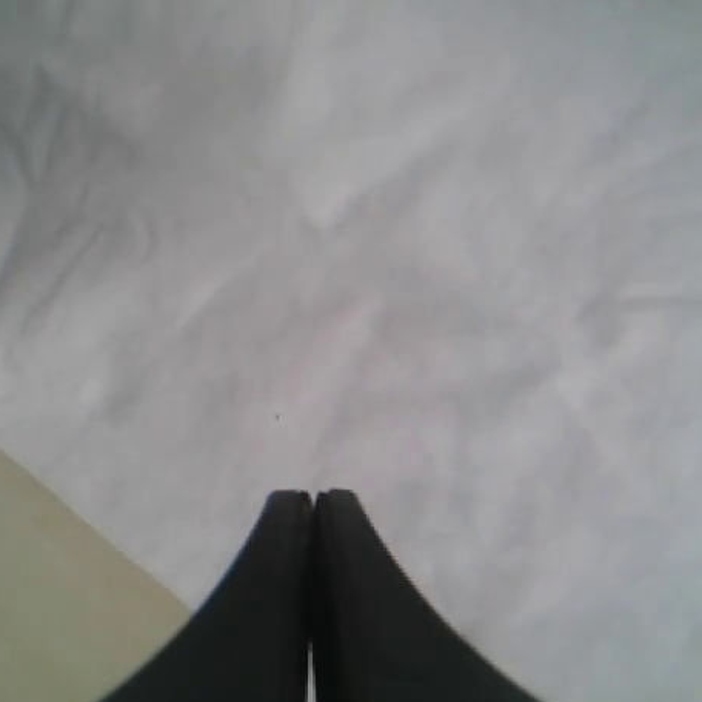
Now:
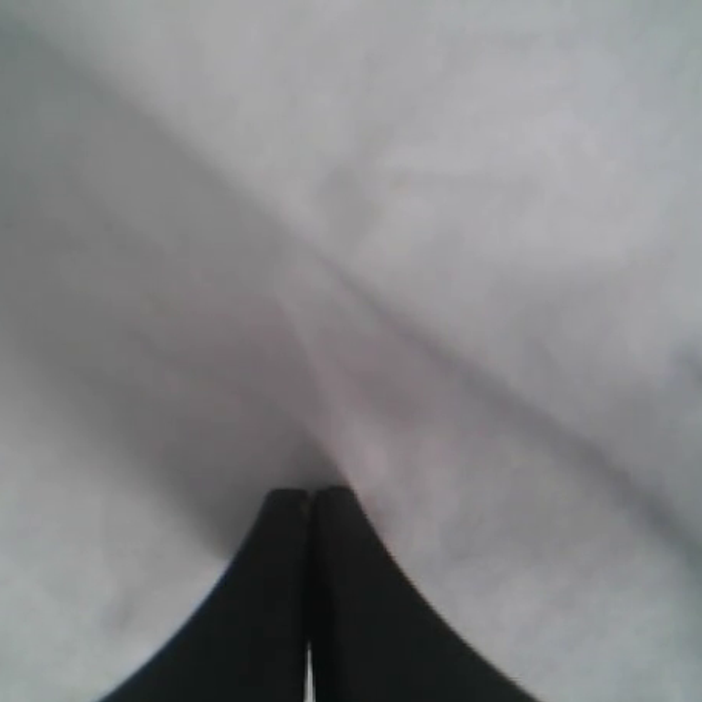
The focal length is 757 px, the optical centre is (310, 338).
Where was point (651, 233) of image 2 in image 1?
[515, 292]
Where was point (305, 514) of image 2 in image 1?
on the gripper
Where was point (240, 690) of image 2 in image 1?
on the gripper
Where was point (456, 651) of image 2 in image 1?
on the gripper
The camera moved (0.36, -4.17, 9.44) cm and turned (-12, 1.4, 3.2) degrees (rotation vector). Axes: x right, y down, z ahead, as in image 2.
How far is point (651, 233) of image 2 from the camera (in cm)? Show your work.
Same point in image 1: (515, 292)
Lens distortion: small
With the camera's turn undone = (515, 292) rotated by (12, -1.4, -3.2) degrees = (495, 118)
Parallax in x = 495 - 651 = -156 px
Pixels from centre = 495 - 310 = 185 px
Depth = (focal length · move right - pixels from centre · move ahead) / parallax = (757 · 0.36 - 185 · 9.44) / (-156) = (272.52 - 1746.4) / (-156) = -1473.88 / (-156) = 9.4 cm
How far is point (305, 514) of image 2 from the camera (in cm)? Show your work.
Same point in image 1: it moves with the camera, so can't triangulate
Estimated depth ≈ 10.6 cm
